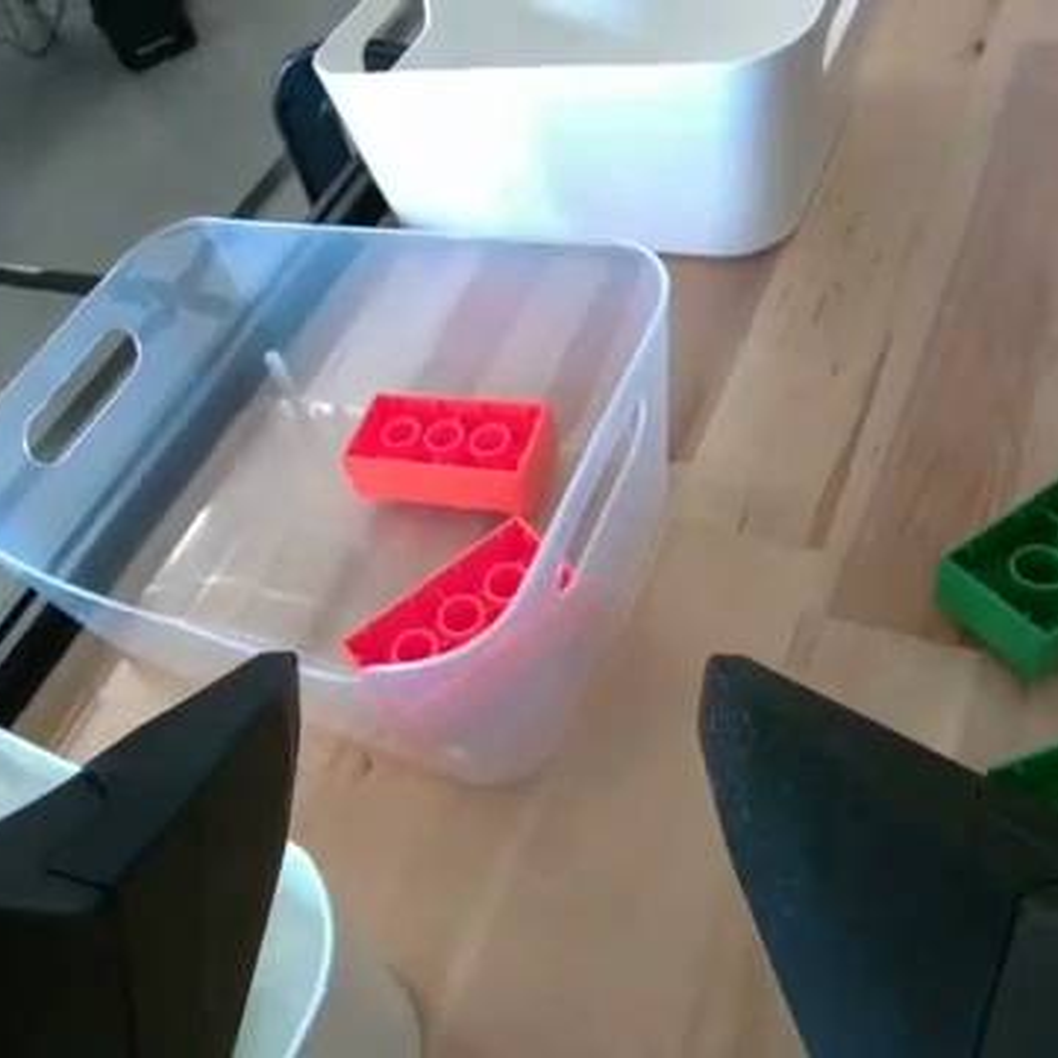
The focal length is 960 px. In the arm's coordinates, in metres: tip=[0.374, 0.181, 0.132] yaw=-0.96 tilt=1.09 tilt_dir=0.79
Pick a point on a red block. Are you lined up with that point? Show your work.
Red block: pixel (445, 451)
Where the gripper would land, going straight down: (677, 1021)
Gap right in the picture ≈ -0.043 m
Gap up in the picture ≈ 0.164 m
Picture right, in the arm's axes = (cos(yaw), sin(yaw)) = (cos(-0.96), sin(-0.96)) = (0.574, -0.819)
Picture up, in the arm's axes = (-sin(yaw), cos(yaw)) = (0.819, 0.574)
Move = gap right · picture right + gap up · picture up = -0.043 · (0.574, -0.819) + 0.164 · (0.819, 0.574) = (0.110, 0.129) m
Target = tip + move = (0.374, 0.181) + (0.110, 0.129) = (0.484, 0.310) m
Length of the move = √(0.110² + 0.129²) = 0.170 m
Lined up (within 0.02 m)? 0.170 ≥ 0.02, so no
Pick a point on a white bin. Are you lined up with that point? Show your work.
White bin: pixel (609, 119)
Where the gripper would land, going straight down: (677, 1021)
Gap right in the picture ≈ 0.030 m (measured in the arm's xy plane; from this camera angle, the point appears left of the landing spot)
Gap up in the picture ≈ 0.268 m
Picture right, in the arm's axes = (cos(yaw), sin(yaw)) = (cos(-0.96), sin(-0.96)) = (0.574, -0.819)
Picture up, in the arm's axes = (-sin(yaw), cos(yaw)) = (0.819, 0.574)
Move = gap right · picture right + gap up · picture up = 0.030 · (0.574, -0.819) + 0.268 · (0.819, 0.574) = (0.237, 0.129) m
Target = tip + move = (0.374, 0.181) + (0.237, 0.129) = (0.611, 0.310) m
Length of the move = √(0.237² + 0.129²) = 0.270 m
Lined up (within 0.02 m)? 0.270 ≥ 0.02, so no
